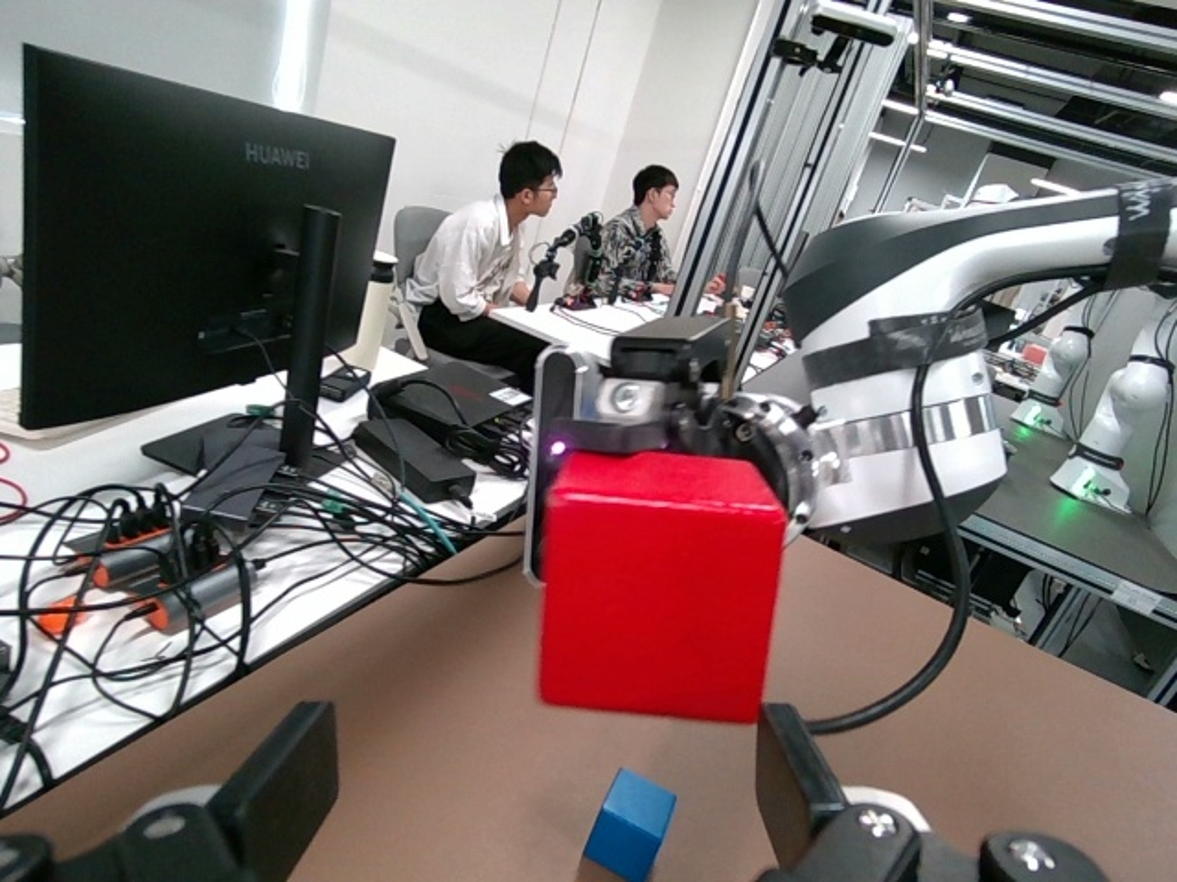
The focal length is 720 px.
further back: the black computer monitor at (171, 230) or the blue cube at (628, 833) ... the black computer monitor
